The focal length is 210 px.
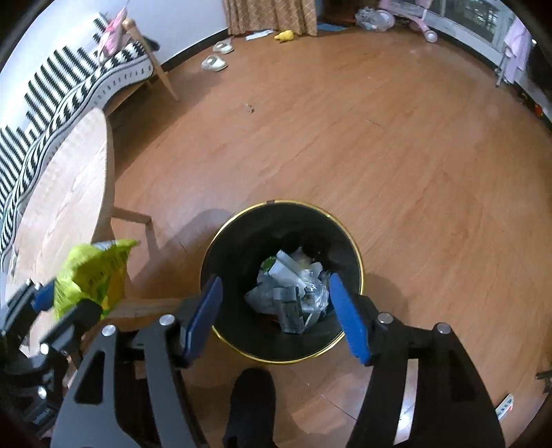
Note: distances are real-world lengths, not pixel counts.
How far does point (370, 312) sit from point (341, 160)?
633mm

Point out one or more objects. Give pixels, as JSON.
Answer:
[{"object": "striped sofa", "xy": [75, 83]}, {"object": "dark shoe", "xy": [251, 400]}]

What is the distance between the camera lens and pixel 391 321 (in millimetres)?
72

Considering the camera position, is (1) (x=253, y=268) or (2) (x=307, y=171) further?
(2) (x=307, y=171)

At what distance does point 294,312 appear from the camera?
0.420m

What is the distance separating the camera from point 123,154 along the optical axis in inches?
35.58

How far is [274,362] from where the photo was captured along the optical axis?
235mm

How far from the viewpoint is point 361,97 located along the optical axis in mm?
744

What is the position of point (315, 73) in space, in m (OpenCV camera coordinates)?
(0.197, -0.774, 0.858)

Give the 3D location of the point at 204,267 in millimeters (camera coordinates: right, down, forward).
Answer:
(-114, 66, 318)

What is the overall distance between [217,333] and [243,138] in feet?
2.243

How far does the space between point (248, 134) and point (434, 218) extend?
28.01 inches

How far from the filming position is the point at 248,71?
0.964 metres

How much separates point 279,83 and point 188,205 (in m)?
0.721

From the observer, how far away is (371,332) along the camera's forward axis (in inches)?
2.72

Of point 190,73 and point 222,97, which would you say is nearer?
point 222,97

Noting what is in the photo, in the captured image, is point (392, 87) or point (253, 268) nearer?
point (253, 268)

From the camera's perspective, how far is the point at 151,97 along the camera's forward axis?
1.110 m
